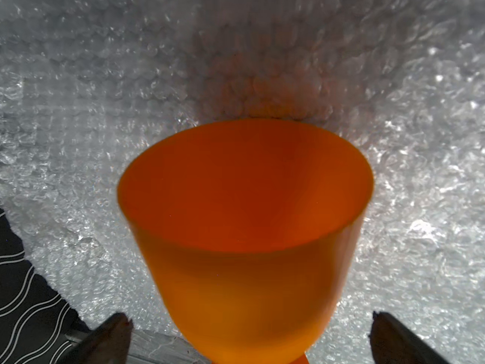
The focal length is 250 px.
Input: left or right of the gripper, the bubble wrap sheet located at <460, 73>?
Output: Right.
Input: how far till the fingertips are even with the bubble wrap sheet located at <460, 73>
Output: 1.5 inches.
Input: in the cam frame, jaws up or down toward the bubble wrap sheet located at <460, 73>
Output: Up.
